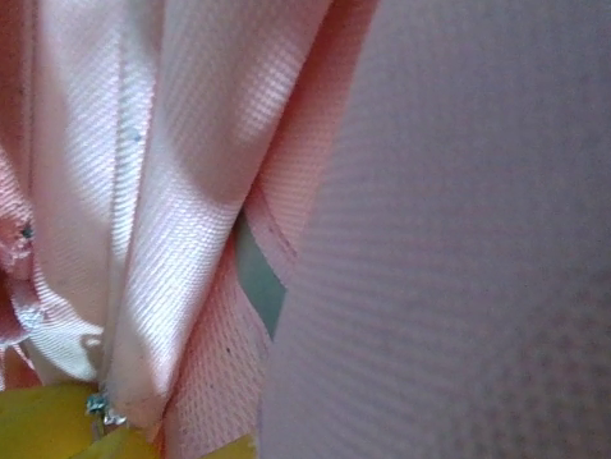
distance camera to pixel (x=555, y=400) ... 48 millimetres.
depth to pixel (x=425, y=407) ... 54 millimetres.
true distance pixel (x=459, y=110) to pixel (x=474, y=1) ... 12 millimetres.
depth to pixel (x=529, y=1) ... 54 millimetres.
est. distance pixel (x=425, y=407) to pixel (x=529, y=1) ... 45 millimetres.
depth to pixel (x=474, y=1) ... 56 millimetres.
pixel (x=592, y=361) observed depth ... 47 millimetres.
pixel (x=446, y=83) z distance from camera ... 58 millimetres.
